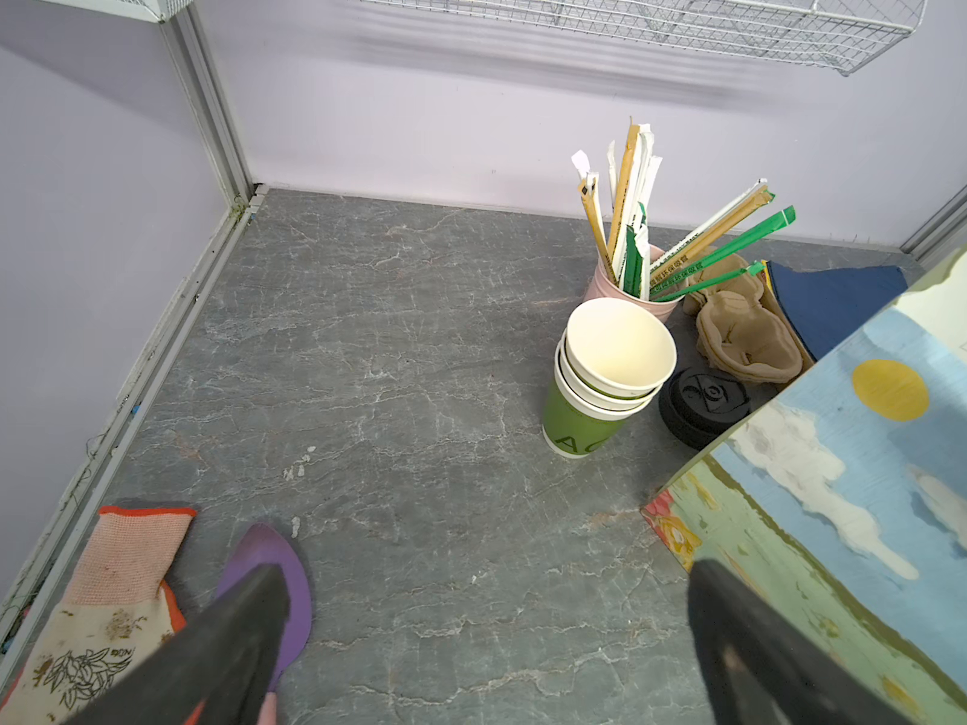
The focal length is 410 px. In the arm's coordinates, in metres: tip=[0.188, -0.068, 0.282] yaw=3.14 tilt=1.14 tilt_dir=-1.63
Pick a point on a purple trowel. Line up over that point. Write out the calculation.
Purple trowel: pixel (263, 547)
Where the gripper would land: (429, 672)
Error right in the picture ≈ -0.139 m
Error up in the picture ≈ 0.078 m
Picture right, in the arm's axes = (cos(yaw), sin(yaw)) = (cos(3.14), sin(3.14)) = (-1.000, 0.002)
Picture up, in the arm's axes = (-sin(yaw), cos(yaw)) = (-0.002, -1.000)
Move = error right × picture right + error up × picture up = -0.139 × (-1.000, 0.002) + 0.078 × (-0.002, -1.000) = (0.139, -0.078) m
Goal = tip + move = (0.188, -0.068) + (0.139, -0.078) = (0.327, -0.146) m
Distance to move = √(0.139² + (-0.078)²) = 0.159 m
Lined up before moving (within 0.02 m)? 0.159 ≥ 0.02, so no
